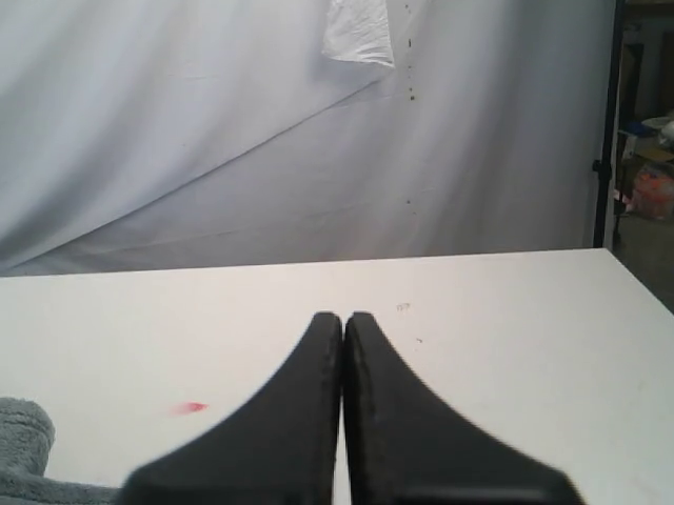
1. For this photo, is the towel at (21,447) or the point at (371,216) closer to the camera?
The towel at (21,447).
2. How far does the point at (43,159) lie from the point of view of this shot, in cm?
119.9cm or so.
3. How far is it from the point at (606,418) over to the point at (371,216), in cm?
They're about 86.8cm apart.
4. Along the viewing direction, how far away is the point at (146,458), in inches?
That's 16.5in.
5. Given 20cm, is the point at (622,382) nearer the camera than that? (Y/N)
N
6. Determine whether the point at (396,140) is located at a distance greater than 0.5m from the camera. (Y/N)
Y
